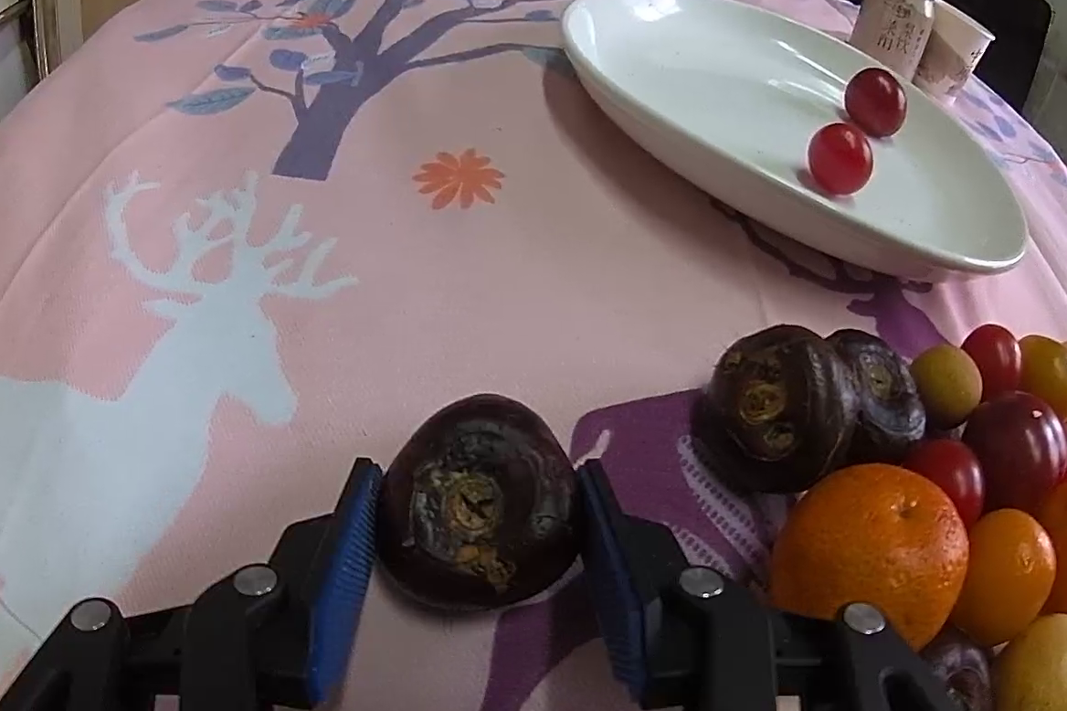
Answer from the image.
The white plate at [724, 88] sits, compared with the dark brown fruit at [476, 525], to the right in the photo.
With the white plate at [724, 88] as reference, camera depth of the dark brown fruit at [476, 525]: closer.
The white plate at [724, 88] is the target; the vertical direction the dark brown fruit at [476, 525] needs to travel in the image is up.
